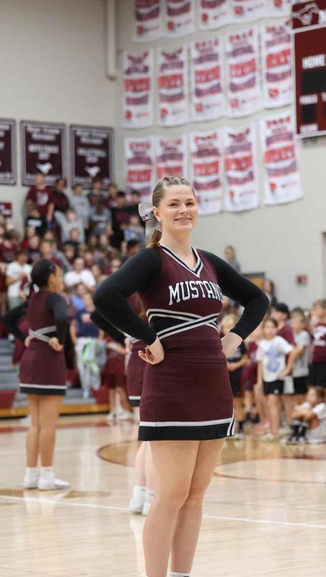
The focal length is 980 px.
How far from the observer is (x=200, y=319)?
4.04m

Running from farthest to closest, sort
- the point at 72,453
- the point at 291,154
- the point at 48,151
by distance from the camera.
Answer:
the point at 48,151
the point at 291,154
the point at 72,453

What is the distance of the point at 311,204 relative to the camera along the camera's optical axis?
60.2 feet

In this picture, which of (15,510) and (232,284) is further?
(15,510)

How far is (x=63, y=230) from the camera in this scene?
20.3m

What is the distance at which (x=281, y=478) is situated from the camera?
8.78 meters

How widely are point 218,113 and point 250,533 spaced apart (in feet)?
50.2

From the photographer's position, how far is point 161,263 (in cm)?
406

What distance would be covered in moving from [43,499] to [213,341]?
13.7 feet

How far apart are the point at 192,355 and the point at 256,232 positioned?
51.7 ft

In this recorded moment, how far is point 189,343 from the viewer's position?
13.1 feet

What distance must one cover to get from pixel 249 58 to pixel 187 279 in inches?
645

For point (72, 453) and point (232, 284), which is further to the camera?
point (72, 453)

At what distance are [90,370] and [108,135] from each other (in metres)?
7.58

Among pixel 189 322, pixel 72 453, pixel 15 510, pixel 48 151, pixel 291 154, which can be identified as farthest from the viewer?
pixel 48 151

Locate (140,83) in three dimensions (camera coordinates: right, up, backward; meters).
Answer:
(-0.52, 4.71, -22.44)

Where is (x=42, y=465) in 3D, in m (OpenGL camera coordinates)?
(-1.02, -1.49, -8.22)

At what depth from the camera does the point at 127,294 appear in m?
3.98

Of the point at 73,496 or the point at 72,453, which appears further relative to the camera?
the point at 72,453

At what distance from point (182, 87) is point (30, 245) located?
539 cm

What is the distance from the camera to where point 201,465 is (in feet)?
13.3

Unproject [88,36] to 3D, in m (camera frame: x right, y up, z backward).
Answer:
(-1.73, 5.90, -22.78)

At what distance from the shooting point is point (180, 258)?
4137mm
